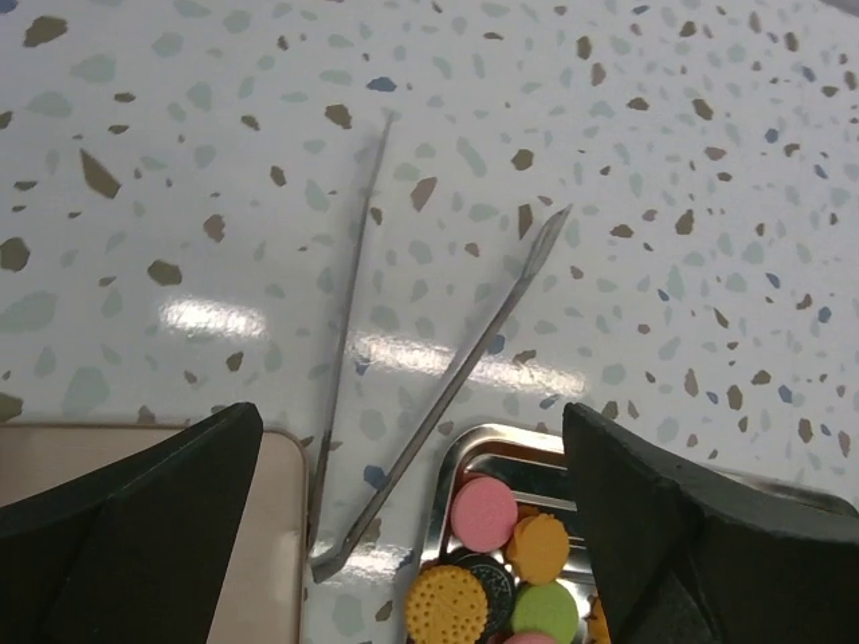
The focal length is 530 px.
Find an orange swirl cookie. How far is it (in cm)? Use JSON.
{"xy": [446, 603], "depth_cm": 29.3}
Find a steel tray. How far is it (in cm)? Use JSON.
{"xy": [524, 456], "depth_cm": 34.0}
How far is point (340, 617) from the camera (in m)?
0.300
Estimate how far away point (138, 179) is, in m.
0.304
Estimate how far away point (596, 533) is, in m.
0.119
